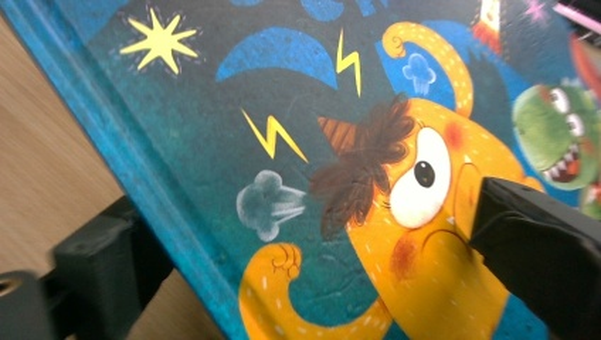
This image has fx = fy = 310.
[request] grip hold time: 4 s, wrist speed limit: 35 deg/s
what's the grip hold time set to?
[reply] 4 s
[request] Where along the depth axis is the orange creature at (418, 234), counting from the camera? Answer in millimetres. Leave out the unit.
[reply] 81
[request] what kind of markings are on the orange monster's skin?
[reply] small pale dots
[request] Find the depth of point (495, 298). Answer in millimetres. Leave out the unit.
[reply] 79
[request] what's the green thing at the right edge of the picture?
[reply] It's a drawing of a green monster with sharp teeth.
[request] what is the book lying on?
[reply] The book is on a brown wood-look surface.
